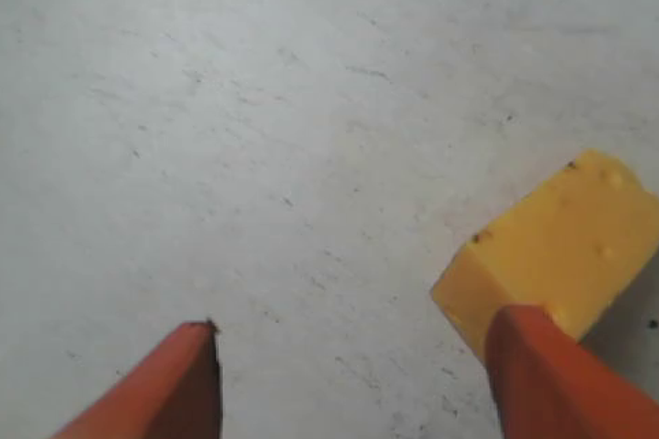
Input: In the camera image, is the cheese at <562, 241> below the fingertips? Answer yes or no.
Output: No.
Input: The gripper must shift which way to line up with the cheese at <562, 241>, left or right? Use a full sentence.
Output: Relative to the gripper, the cheese at <562, 241> is on the right.
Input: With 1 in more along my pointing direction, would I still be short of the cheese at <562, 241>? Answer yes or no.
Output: Yes.
